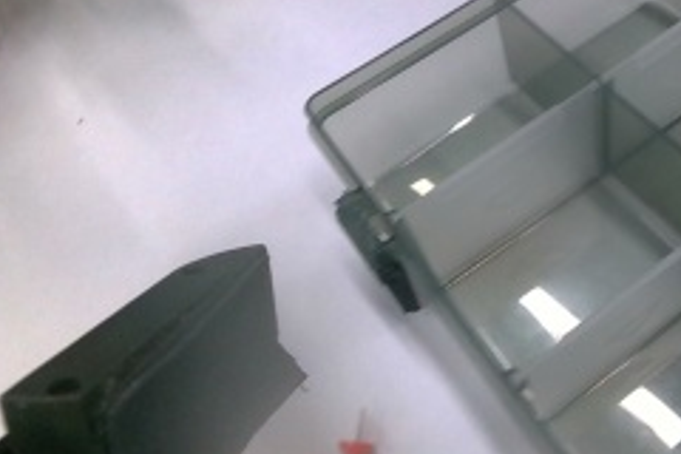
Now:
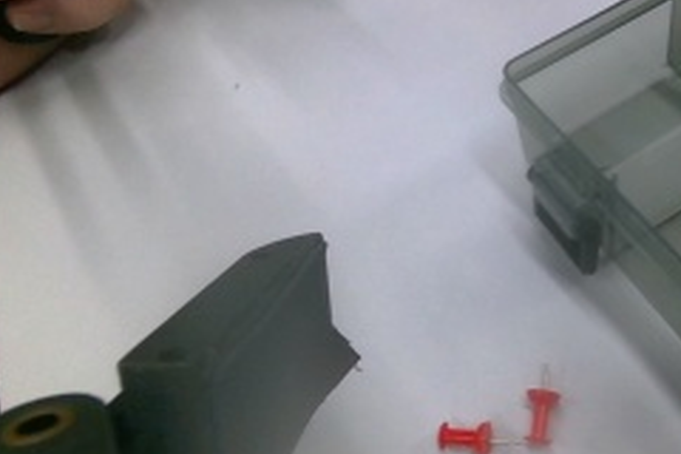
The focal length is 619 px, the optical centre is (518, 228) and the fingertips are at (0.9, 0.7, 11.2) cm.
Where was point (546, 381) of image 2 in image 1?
[362, 429]
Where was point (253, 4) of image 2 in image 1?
[105, 29]
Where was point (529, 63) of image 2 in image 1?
[336, 97]
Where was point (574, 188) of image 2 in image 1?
[368, 231]
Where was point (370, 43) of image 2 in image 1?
[220, 68]
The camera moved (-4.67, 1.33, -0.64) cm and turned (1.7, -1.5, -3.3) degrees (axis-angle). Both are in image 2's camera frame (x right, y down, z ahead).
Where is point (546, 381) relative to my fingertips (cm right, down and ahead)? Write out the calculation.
In image 1: (362, 429)
Lens distortion: small
With the camera's turn undone = (362, 429) rotated by (-1.7, 1.5, 3.3) degrees = (366, 439)
Disparity in x = 366 − 546 = -180 px
Pixels from centre = 366 − 518 = -152 px
Depth = (focal length × move right − pixels from centre × move ahead) ÷ disparity = (619 × (-4.67) − (-152) × (-0.64)) ÷ (-180) = (-2890.73 − 97.28) ÷ (-180) = -2988.01 ÷ (-180) = 16.6 cm
Right of the camera = (x − centre x) × depth ÷ focal length = (546 − 518) × 16.6 ÷ 619 = 0.8 cm
Down from the camera = (y − centre y) × depth ÷ focal length = (381 − 228) × 16.6 ÷ 619 = 4.1 cm
Offset = (right, down, depth) − fingertips = (0.8, 4.1, 16.6) − (0.9, 0.7, 11.2) = (-0.1, 3.4, 5.4) cm
Between the fingers? no
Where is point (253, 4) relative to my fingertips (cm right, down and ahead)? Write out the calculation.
In image 1: (105, 29)
Lens distortion: small
With the camera's turn undone = (105, 29) rotated by (-1.7, 1.5, 3.3) degrees = (143, 30)
Disparity in x = 143 − 253 = -110 px
Pixels from centre = 143 − 518 = -375 px
Depth = (focal length × move right − pixels from centre × move ahead) ÷ disparity = (619 × (-4.67) − (-375) × (-0.64)) ÷ (-110) = (-2890.73 − 240) ÷ (-110) = -3130.73 ÷ (-110) = 28.5 cm
Right of the camera = (x − centre x) × depth ÷ focal length = (253 − 518) × 28.5 ÷ 619 = -12.2 cm
Down from the camera = (y − centre y) × depth ÷ focal length = (4 − 228) × 28.5 ÷ 619 = -10.3 cm
Offset = (right, down, depth) − fingertips = (-12.2, -10.3, 28.5) − (0.9, 0.7, 11.2) = (-13.1, -11.0, 17.3) cm
Between the fingers? no
